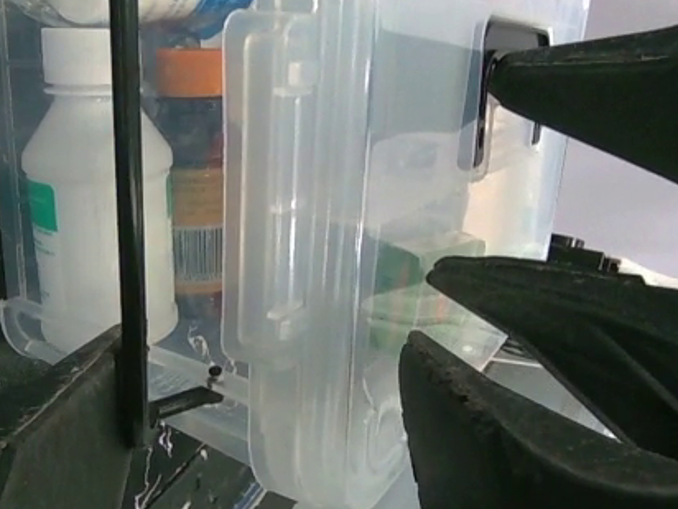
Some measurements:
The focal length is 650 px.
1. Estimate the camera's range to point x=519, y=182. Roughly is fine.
It's about 9 inches away.
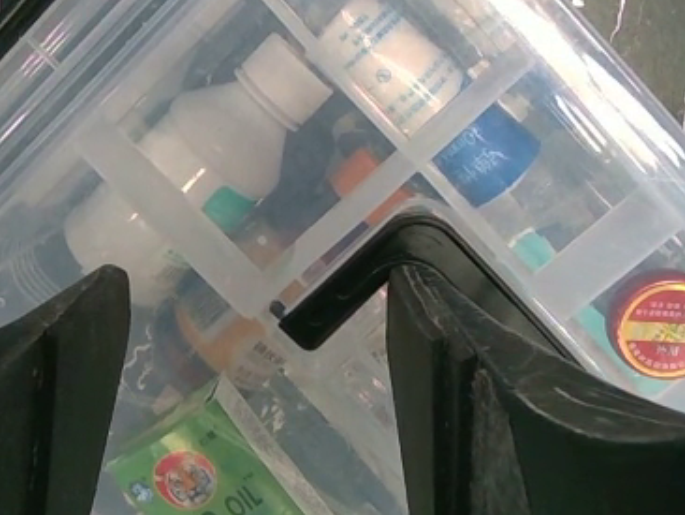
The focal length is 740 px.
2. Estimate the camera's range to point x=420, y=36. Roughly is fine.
It's about 5 inches away.
